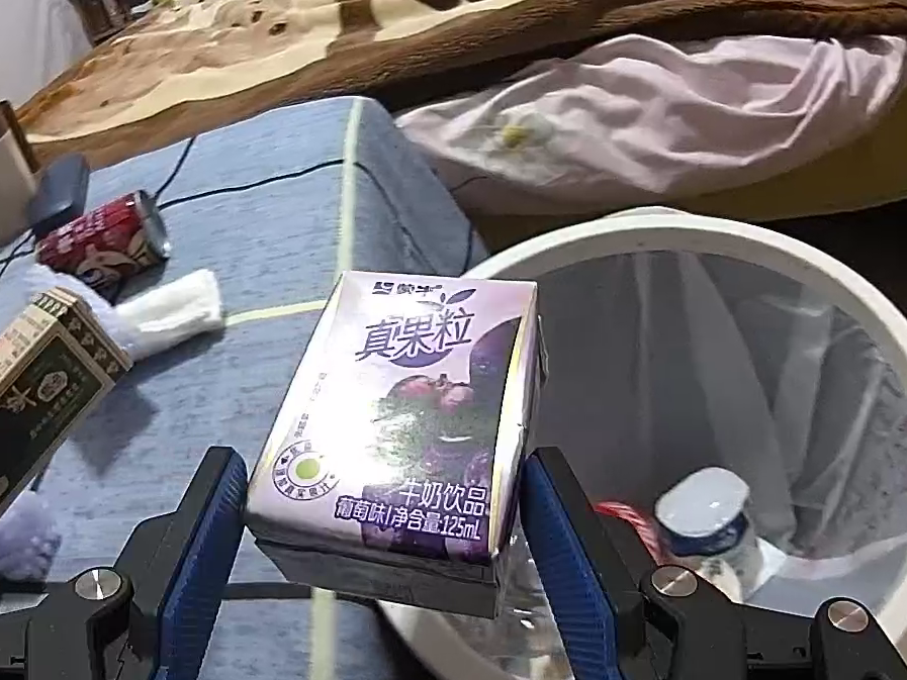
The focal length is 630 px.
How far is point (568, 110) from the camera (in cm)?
59.4
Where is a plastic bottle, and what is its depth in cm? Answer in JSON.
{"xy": [706, 528], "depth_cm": 25.5}
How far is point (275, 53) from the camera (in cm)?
91.9
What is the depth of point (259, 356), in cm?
30.4
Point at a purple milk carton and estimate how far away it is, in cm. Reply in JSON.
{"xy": [407, 422], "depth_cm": 12.2}
